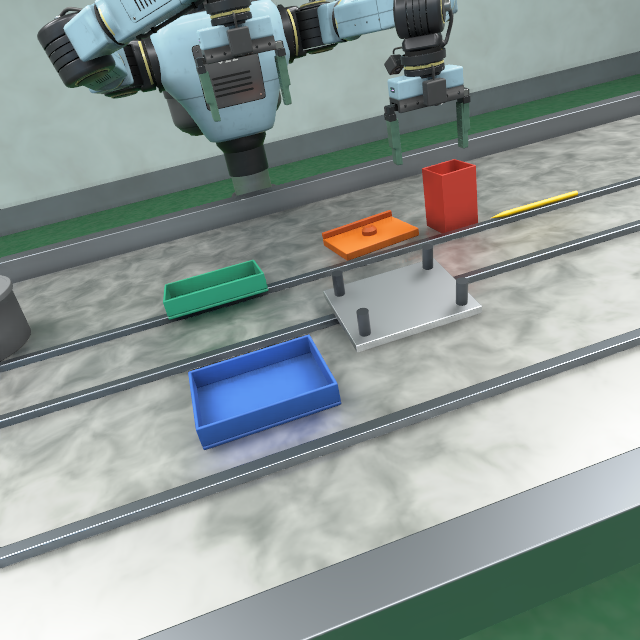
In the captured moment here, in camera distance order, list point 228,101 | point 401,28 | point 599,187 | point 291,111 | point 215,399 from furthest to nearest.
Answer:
point 291,111
point 228,101
point 599,187
point 401,28
point 215,399

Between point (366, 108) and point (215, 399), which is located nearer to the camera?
point (215, 399)

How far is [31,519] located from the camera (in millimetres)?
546

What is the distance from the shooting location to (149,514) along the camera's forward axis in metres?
0.518

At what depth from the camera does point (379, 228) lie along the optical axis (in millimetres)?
1019

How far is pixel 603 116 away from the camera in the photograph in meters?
1.396

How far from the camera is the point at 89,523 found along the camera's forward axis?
1.674 feet

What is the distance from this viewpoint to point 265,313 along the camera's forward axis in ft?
2.751

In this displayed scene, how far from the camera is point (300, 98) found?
16.137 feet

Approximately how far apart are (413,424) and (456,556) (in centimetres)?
20.1

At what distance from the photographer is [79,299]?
1.025 metres

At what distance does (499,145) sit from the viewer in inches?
53.15

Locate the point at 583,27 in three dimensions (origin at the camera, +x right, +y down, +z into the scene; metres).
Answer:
(2.608, -2.895, 5.371)

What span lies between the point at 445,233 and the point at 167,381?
0.534 metres

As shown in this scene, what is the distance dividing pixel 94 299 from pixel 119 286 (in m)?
0.055

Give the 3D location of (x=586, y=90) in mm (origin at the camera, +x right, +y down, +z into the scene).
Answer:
(2706, -2330, 5509)

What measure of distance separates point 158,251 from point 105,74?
363mm

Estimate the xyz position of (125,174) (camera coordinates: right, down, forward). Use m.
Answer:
(-1.716, -1.283, 4.786)

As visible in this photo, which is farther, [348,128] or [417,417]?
[348,128]

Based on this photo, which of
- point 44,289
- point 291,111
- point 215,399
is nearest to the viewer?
point 215,399

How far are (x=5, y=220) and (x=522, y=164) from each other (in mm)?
4685

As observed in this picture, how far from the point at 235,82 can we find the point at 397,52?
14.162 feet

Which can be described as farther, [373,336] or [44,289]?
[44,289]
